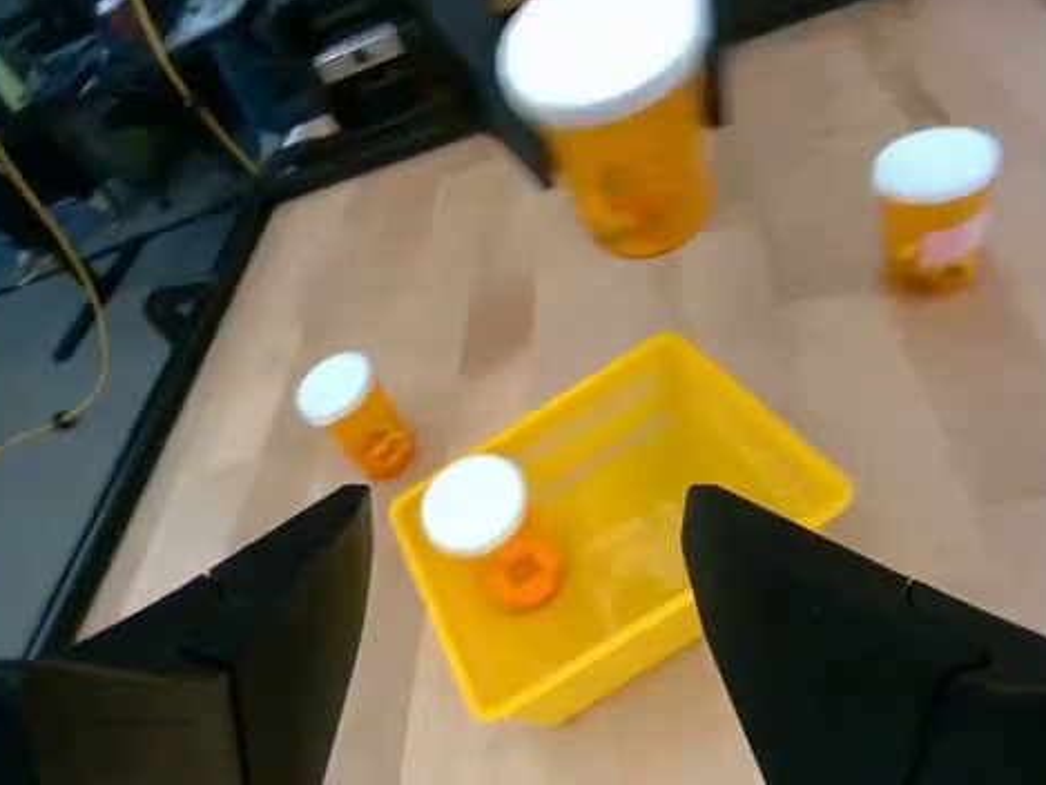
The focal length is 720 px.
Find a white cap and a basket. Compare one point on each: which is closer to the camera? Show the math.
White cap: at (603, 39), depth: about 15.2 cm
Basket: at (659, 429), depth: about 34.4 cm
Depths: 15.2 < 34.4
Closer: white cap
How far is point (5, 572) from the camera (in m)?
2.132
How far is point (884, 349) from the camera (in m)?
0.335
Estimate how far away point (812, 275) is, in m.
0.382
